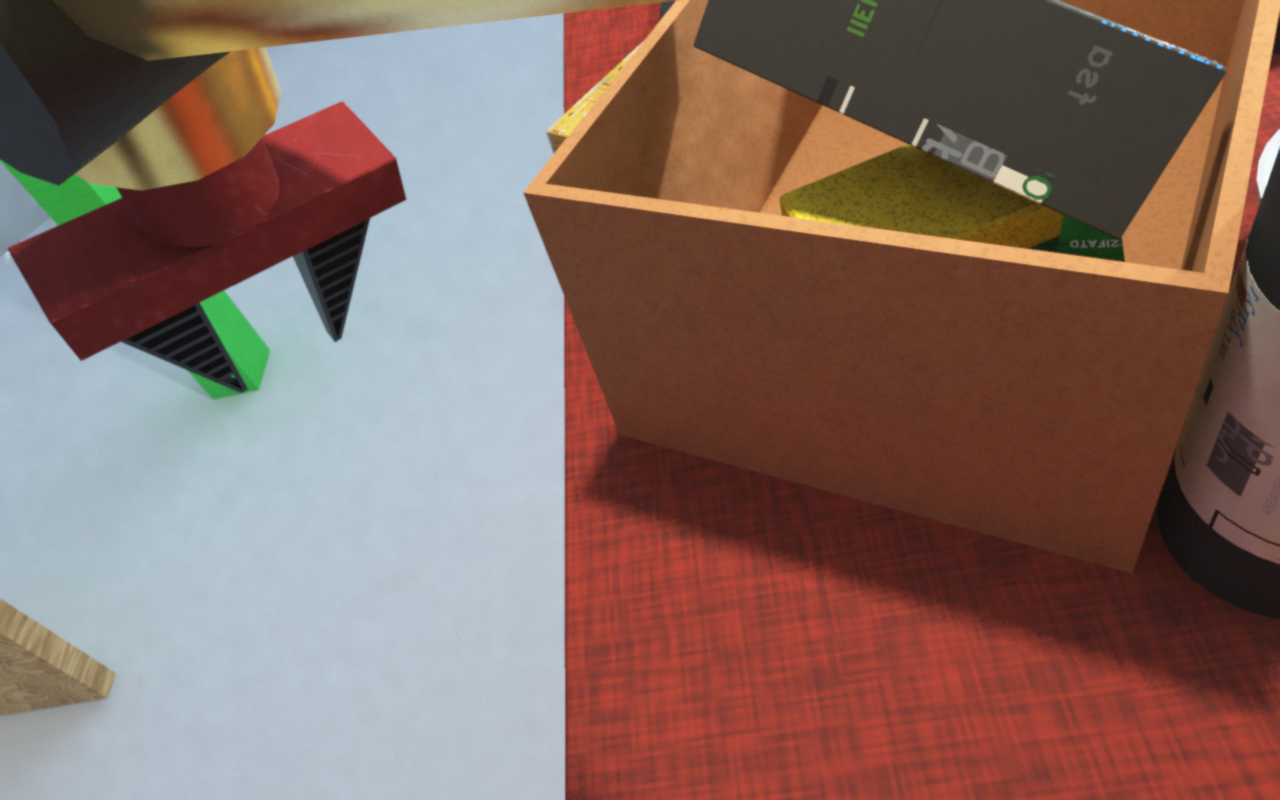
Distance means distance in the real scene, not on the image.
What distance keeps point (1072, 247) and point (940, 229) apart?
7.0cm

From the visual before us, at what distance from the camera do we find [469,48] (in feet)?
8.776

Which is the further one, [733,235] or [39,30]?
[733,235]

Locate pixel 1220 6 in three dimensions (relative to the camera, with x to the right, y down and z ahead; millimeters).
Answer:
(351, -238, 562)

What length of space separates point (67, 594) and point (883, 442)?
1.734 meters

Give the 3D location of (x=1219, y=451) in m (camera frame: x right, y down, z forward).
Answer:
(0.214, 0.019, 0.344)

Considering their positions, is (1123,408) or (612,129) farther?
(612,129)

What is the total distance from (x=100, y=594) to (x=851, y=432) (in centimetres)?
166.3

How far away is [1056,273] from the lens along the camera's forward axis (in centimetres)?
30.1

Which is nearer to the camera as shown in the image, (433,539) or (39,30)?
(39,30)

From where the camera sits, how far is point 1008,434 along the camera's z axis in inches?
14.63

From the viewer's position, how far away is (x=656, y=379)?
1.505 ft

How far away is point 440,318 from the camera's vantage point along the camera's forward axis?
6.341 feet

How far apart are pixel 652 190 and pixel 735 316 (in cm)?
11.7

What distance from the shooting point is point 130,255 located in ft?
1.185

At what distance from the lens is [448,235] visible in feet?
6.935

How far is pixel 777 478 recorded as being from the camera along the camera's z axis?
18.80 inches

